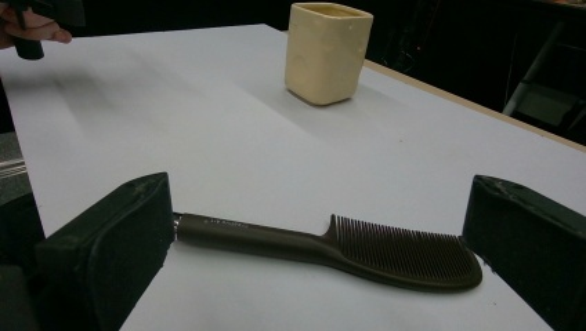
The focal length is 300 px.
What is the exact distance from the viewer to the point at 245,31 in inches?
25.98

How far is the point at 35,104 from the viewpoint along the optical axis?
33.1 cm

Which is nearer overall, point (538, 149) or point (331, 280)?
point (331, 280)

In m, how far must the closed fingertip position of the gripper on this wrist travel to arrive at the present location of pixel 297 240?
0.094

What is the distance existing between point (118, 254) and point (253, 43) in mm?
593

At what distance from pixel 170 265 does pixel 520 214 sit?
0.613 feet

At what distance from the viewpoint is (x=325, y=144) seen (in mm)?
324

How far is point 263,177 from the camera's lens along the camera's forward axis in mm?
271

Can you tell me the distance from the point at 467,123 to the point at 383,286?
0.977ft

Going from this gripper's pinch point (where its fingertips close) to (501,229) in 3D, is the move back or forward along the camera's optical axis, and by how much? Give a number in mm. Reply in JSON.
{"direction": "back", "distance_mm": 35}

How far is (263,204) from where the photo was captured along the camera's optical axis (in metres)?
0.244

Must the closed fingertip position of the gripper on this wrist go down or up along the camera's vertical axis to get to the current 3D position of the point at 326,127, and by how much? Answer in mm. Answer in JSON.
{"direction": "up", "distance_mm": 50}

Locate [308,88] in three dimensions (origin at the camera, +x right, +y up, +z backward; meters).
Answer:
(0.021, 0.096, -0.379)

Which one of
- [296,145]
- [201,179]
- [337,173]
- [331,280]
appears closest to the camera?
[331,280]

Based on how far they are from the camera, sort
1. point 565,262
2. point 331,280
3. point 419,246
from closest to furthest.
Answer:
point 565,262 → point 331,280 → point 419,246

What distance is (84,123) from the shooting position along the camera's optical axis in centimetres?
31.0

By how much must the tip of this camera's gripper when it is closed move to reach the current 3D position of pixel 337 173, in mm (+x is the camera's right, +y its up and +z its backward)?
(34, -1, -174)

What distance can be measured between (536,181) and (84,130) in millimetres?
465

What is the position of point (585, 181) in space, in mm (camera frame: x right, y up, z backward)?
(311, -17, -317)

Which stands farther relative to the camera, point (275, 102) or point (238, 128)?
point (275, 102)

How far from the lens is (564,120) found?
100.7 centimetres

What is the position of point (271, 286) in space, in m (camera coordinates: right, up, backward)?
(-0.013, -0.076, -0.188)

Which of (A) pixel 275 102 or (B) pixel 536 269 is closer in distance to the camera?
(B) pixel 536 269

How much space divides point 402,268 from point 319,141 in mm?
167

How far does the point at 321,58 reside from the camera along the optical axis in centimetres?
34.8

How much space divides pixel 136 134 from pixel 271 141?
0.452 ft

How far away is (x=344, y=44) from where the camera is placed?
34.5cm
